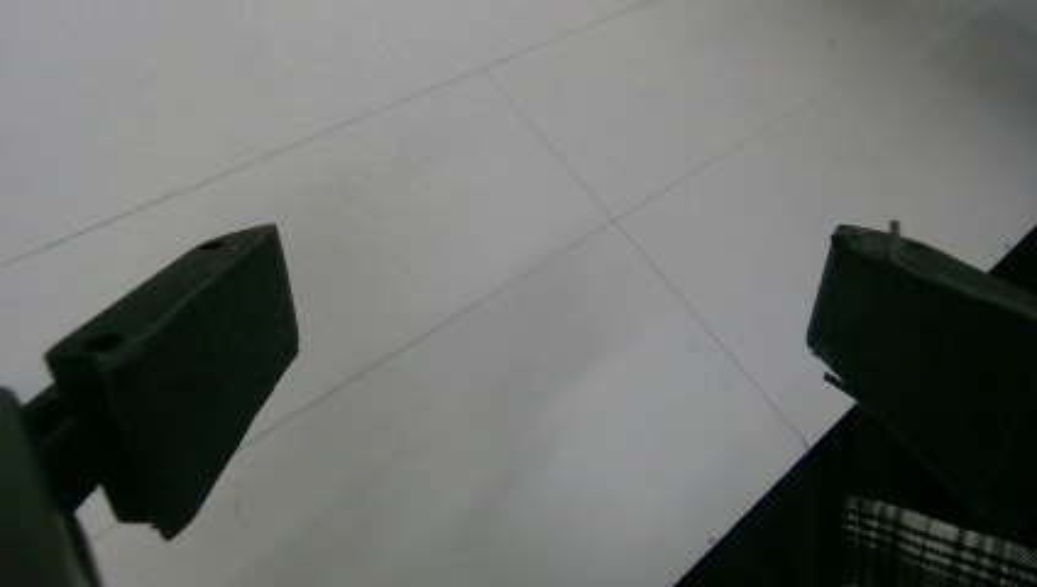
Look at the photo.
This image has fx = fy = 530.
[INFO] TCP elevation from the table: 79 millimetres
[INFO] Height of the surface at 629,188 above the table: 0 millimetres
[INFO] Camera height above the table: 173 millimetres
